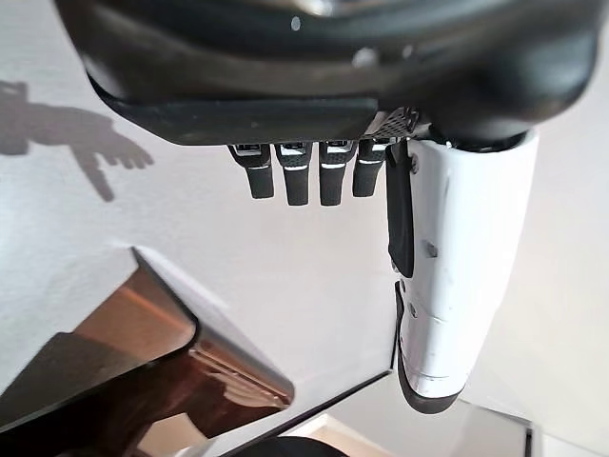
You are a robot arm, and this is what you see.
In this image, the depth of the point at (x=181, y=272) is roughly 72 centimetres.
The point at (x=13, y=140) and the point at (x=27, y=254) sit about 18 centimetres from each other.
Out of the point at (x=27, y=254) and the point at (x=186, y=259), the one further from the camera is the point at (x=186, y=259).
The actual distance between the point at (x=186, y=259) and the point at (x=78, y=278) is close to 21 centimetres.
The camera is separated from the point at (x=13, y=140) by 48 centimetres.
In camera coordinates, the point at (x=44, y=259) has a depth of 53 centimetres.
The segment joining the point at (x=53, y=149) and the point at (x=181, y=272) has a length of 34 centimetres.
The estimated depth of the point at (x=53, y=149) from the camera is 52 centimetres.
